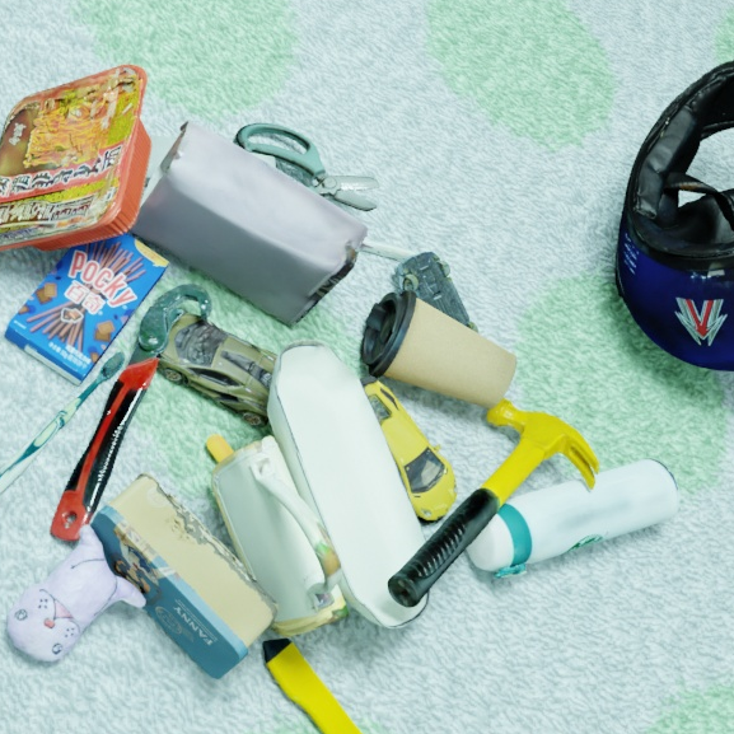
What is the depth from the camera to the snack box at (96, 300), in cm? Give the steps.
Edges: (133, 236), (39, 360)
Actual size across the view ≈ 14.6 cm
Size in the image = √((133 − 39)² + (360 − 236)²) = 156 px
Focal length ≈ 1170 px
Distance from the camera = focal length × actual size / size in the image = 1170 × 14.6 / 156 = 109.5 cm
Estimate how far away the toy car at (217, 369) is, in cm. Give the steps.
Edges: (167, 341), (269, 392)
Actual size across the view ≈ 10.8 cm
Size in the image = √((269 − 167)² + (392 − 341)²) = 114 px
Distance from the camera = focal length × actual size / size in the image = 1170 × 10.8 / 114 = 110.8 cm
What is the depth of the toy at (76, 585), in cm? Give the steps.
Edges: (12, 645), (110, 569)
Actual size across the view ≈ 10.2 cm
Size in the image = √((110 − 12)² + (645 − 569)²) = 124 px
Distance from the camera = focal length × actual size / size in the image = 1170 × 10.2 / 124 = 96.2 cm
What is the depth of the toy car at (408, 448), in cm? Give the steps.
Edges: (369, 375), (431, 523)
Actual size across the view ≈ 15.5 cm
Size in the image = √((431 − 369)² + (523 − 375)²) = 160 px
Distance from the camera = focal length × actual size / size in the image = 1170 × 15.5 / 160 = 113.3 cm
